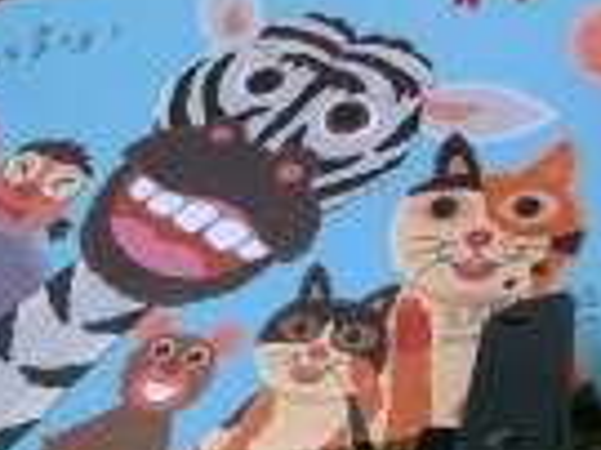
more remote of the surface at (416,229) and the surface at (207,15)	the surface at (207,15)
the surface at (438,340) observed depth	101 millimeters
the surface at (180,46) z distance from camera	146 millimeters
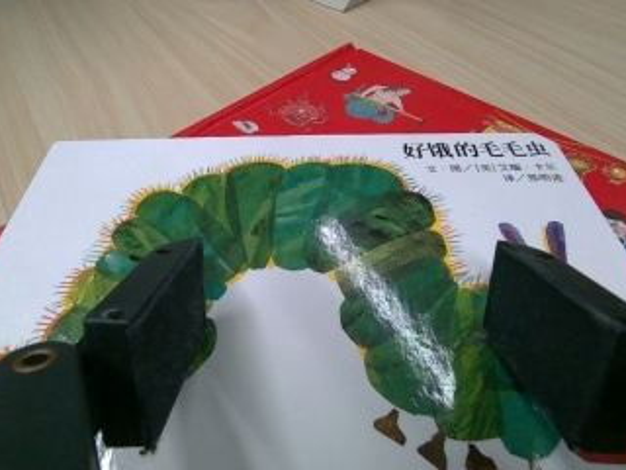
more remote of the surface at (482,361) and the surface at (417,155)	the surface at (417,155)
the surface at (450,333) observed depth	104 millimeters
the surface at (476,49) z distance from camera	239 millimeters
